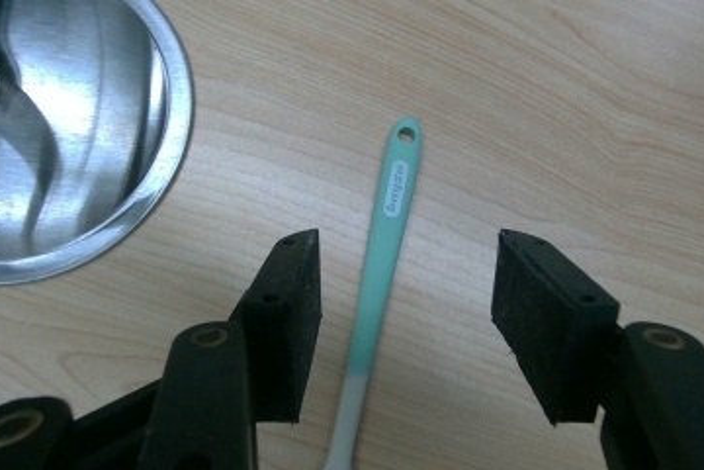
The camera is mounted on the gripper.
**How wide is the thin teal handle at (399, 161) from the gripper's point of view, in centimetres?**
1.3 centimetres

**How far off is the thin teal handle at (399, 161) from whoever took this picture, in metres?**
0.178 metres

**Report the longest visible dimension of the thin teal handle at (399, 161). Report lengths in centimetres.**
10.8 centimetres

